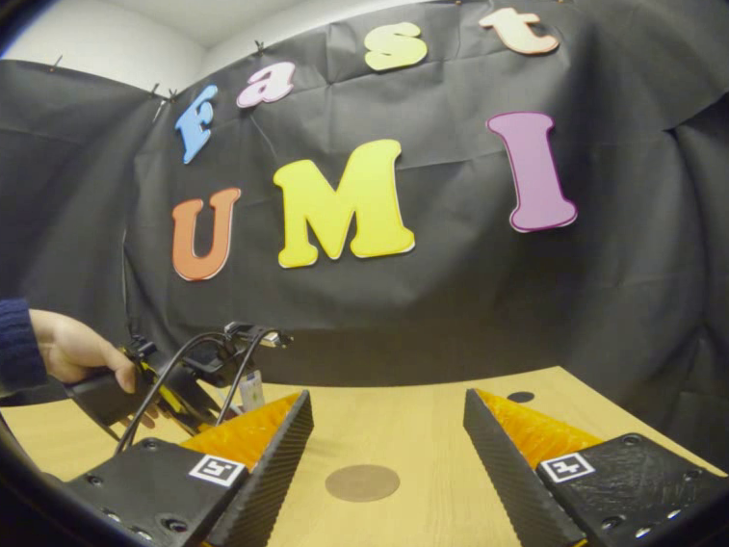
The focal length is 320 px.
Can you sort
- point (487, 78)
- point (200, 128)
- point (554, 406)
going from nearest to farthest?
point (554, 406) → point (487, 78) → point (200, 128)

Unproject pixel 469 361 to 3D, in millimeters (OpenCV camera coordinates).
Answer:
(233, 230, 648)

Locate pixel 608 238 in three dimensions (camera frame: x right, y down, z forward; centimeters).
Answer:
(51.2, -7.7, 50.2)

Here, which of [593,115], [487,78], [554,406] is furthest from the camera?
[487,78]

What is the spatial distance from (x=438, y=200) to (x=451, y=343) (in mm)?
358

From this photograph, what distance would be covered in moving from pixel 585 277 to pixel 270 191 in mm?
835

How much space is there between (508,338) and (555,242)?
0.842 feet

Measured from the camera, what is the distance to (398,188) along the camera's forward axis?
674mm

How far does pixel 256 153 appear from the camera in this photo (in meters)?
0.851

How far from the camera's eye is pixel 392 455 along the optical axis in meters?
0.384

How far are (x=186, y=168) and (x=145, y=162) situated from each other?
30.6 centimetres

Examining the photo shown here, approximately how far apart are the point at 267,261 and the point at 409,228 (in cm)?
39.7

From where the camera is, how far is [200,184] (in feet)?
3.064

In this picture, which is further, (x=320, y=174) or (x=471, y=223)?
(x=320, y=174)

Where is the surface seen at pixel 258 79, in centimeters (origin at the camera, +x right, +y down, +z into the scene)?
(-41.6, -80.4, 88.9)

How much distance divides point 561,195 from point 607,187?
0.129 meters

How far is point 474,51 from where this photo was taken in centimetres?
61.3

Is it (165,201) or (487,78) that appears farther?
(165,201)

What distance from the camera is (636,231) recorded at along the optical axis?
470 mm

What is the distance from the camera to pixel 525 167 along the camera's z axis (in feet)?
1.741

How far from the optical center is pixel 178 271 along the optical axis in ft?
3.047

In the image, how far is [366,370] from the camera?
71.7 cm
